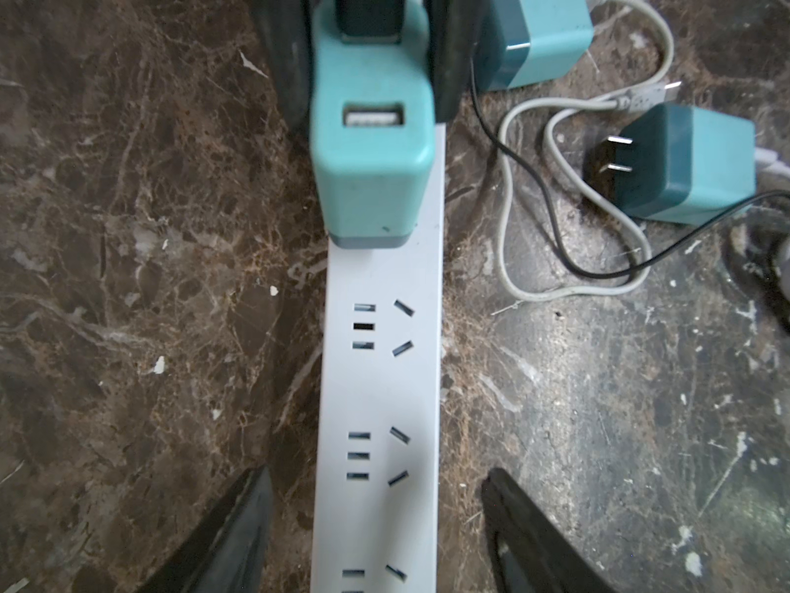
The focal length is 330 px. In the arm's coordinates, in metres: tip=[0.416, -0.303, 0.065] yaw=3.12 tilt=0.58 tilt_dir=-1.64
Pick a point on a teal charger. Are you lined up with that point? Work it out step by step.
Teal charger: at (371, 169)
Where the gripper would land: (373, 457)
Offset right in the picture ≈ -0.002 m
Offset up in the picture ≈ 0.071 m
Picture right, in the arm's axes = (cos(yaw), sin(yaw)) = (cos(3.12), sin(3.12)) = (-1.000, 0.022)
Picture up, in the arm's axes = (-sin(yaw), cos(yaw)) = (-0.022, -1.000)
Move = offset right × picture right + offset up × picture up = -0.002 × (-1.000, 0.022) + 0.071 × (-0.022, -1.000) = (0.000, -0.071) m
Goal = tip + move = (0.416, -0.303) + (0.000, -0.071) = (0.416, -0.374) m
Distance to move = √(0.000² + (-0.071)²) = 0.071 m
Lined up (within 0.02 m)? 0.071 ≥ 0.02, so no
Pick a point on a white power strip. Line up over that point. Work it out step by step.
White power strip: at (382, 369)
Where the gripper would land: (373, 457)
Offset right in the picture ≈ 0.003 m
Offset up in the picture ≈ 0.029 m
Picture right, in the arm's axes = (cos(yaw), sin(yaw)) = (cos(3.12), sin(3.12)) = (-1.000, 0.022)
Picture up, in the arm's axes = (-sin(yaw), cos(yaw)) = (-0.022, -1.000)
Move = offset right × picture right + offset up × picture up = 0.003 × (-1.000, 0.022) + 0.029 × (-0.022, -1.000) = (-0.004, -0.029) m
Goal = tip + move = (0.416, -0.303) + (-0.004, -0.029) = (0.412, -0.332) m
Distance to move = √((-0.004)² + (-0.029)²) = 0.029 m
Already lined up (within 0.02 m)? 0.029 ≥ 0.02, so no
